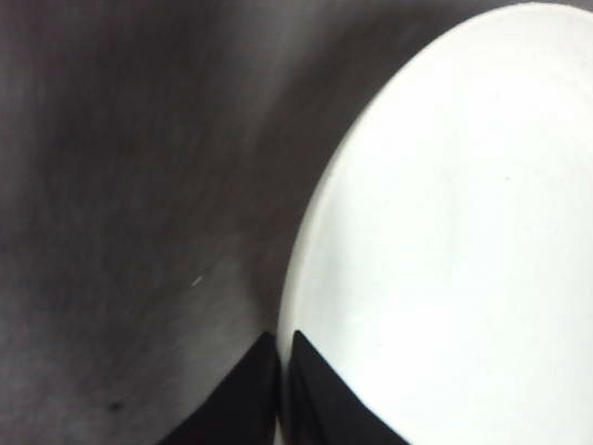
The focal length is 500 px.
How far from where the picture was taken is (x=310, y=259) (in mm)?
119

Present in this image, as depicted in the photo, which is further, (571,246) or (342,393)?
(571,246)

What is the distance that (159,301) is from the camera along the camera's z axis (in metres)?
0.17

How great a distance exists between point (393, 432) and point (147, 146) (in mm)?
128

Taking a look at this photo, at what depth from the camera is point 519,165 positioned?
0.17m

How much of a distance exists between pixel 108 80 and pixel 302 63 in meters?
0.07

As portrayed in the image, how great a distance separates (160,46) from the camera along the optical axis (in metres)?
0.17

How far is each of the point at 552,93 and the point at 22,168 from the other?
0.17 metres

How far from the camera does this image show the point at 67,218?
162 millimetres

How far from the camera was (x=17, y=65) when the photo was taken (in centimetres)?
15.8

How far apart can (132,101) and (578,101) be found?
0.501ft

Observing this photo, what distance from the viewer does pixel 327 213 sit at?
0.397 ft

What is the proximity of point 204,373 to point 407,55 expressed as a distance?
0.474 ft

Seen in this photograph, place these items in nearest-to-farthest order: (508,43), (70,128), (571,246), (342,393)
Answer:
(342,393), (508,43), (70,128), (571,246)

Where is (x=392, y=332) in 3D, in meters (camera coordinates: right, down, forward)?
(0.027, 0.031, 0.141)

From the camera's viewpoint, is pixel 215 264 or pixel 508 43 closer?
pixel 508 43

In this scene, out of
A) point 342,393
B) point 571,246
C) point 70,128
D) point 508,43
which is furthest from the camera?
point 571,246

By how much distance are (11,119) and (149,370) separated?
3.68 inches

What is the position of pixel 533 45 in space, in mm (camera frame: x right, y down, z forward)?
(69, -51, 148)

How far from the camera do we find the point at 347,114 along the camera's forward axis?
0.633 feet

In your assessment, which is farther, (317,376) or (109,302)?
(109,302)

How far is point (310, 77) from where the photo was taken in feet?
0.62

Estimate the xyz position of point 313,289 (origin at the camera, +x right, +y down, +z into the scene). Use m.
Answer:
(0.004, 0.016, 0.122)
